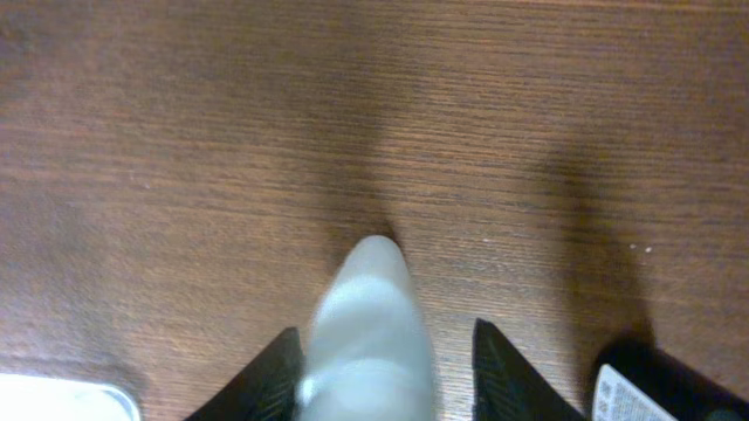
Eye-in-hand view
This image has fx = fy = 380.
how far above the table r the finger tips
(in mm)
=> About 84 millimeters.
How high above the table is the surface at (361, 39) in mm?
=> About 0 millimeters.
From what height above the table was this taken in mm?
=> About 177 millimeters.
